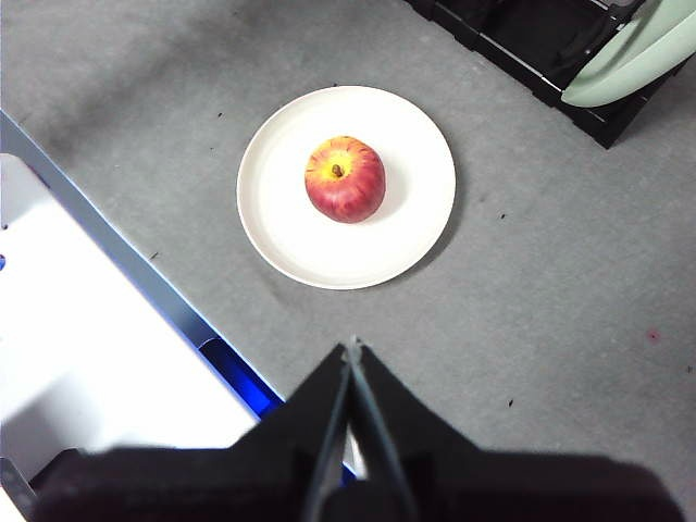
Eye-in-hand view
How far away does the cream yellow plate near 284,218 sit from the point where this was shot?
Answer: 46.2cm.
How far away does the red apple near 345,179 sit from the point where this was shot?
Answer: 40.6cm.
How far away does the black plate rack near 522,45 sit from the point where this was shot?
Answer: 49.1cm.
